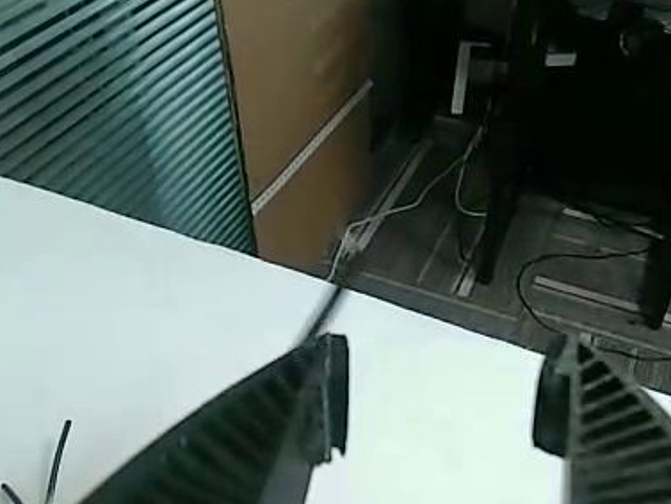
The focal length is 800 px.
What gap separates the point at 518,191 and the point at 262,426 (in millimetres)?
1501

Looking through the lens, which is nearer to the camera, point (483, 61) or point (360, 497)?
point (360, 497)

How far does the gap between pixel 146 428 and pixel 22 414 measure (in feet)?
0.253

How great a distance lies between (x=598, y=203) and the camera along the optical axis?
1520 mm

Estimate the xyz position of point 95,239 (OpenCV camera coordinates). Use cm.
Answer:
(-17.6, -0.9, 60.7)

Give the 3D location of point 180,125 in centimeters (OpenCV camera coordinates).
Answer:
(-22.2, -18.2, 117.1)

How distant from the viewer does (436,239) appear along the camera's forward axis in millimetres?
1612

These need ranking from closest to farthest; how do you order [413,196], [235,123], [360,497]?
[360,497] < [235,123] < [413,196]

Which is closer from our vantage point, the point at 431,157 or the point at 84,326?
the point at 84,326

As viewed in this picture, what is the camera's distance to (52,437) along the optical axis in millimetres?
487

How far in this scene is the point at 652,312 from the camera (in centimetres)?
140.6

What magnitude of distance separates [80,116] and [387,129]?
95.6 cm

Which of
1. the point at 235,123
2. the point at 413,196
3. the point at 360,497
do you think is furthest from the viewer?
the point at 413,196

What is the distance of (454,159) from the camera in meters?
1.797

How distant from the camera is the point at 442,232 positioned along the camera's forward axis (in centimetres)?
162.4

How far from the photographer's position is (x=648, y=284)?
4.879 ft

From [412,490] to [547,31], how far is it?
3.751 ft

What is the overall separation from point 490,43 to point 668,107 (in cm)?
47.0

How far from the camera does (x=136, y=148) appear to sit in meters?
1.109

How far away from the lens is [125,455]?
47.7 cm

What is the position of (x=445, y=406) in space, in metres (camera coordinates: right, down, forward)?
(0.067, 0.095, 0.489)

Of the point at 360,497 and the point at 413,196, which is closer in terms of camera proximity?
the point at 360,497

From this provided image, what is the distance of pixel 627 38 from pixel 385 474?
4.363 ft
